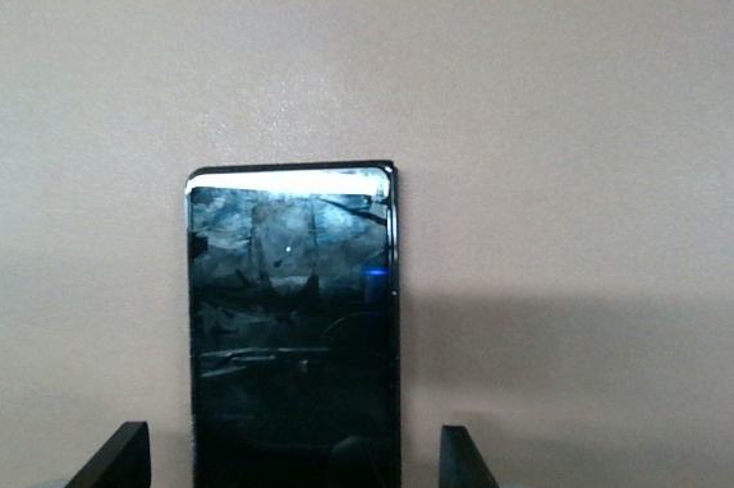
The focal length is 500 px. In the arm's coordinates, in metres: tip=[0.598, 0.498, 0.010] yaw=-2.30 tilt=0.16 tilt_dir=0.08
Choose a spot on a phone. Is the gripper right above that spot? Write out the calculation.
Phone: pixel (294, 358)
Going straight down, the gripper lands at: (302, 431)
Offset right in the picture ≈ -0.001 m
Offset up in the picture ≈ 0.026 m
Picture right, in the arm's axes = (cos(yaw), sin(yaw)) = (cos(-2.30), sin(-2.30)) = (-0.666, -0.746)
Picture up, in the arm's axes = (-sin(yaw), cos(yaw)) = (0.746, -0.666)
Move = offset right × picture right + offset up × picture up = -0.001 × (-0.666, -0.746) + 0.026 × (0.746, -0.666) = (0.020, -0.017) m
Target = tip + move = (0.598, 0.498) + (0.020, -0.017) = (0.618, 0.481) m
Length of the move = √(0.020² + (-0.017)²) = 0.026 m
Lined up (within 0.02 m)? 0.026 ≥ 0.02, so no
